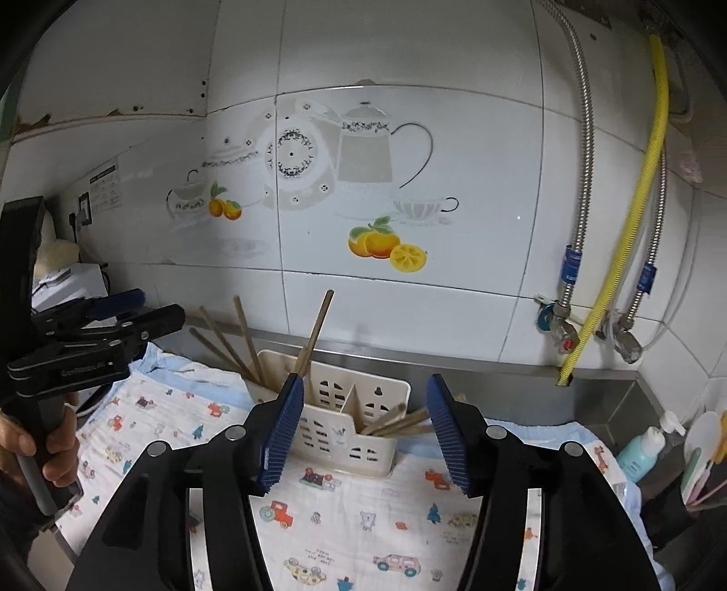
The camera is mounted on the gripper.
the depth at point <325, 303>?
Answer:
311 millimetres.
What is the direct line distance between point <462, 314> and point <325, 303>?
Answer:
186 millimetres.
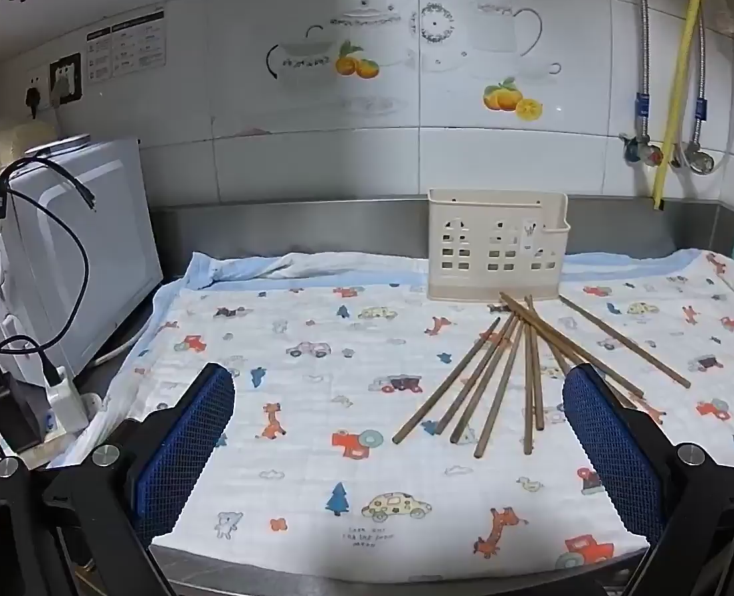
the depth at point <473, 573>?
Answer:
231 millimetres.
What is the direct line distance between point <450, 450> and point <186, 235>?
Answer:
542 millimetres.
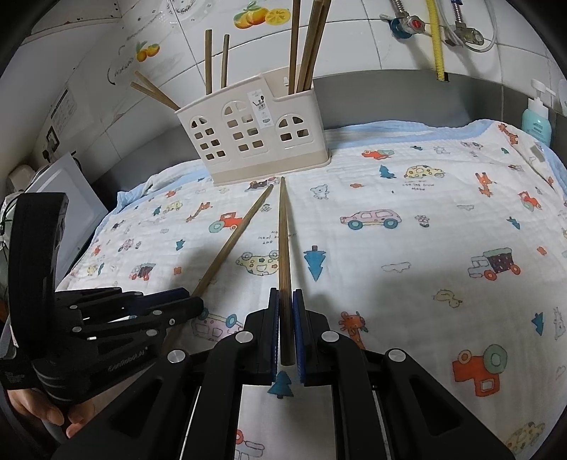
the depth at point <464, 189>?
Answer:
175 millimetres.
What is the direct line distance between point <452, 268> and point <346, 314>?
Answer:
91 millimetres.
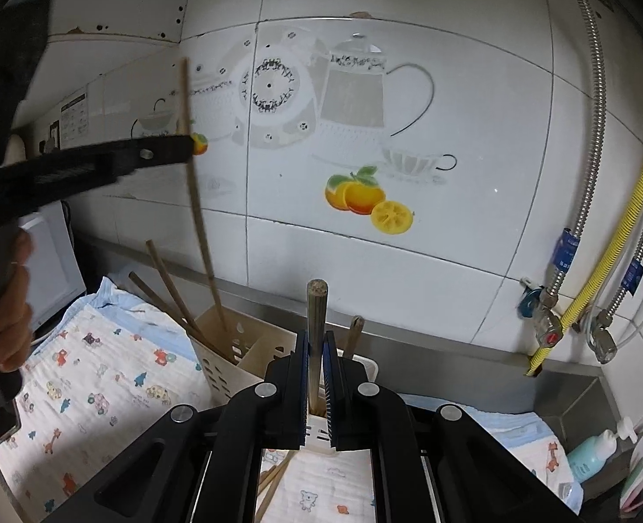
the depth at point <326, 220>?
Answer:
308 millimetres.
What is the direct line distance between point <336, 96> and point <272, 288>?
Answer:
263 millimetres.
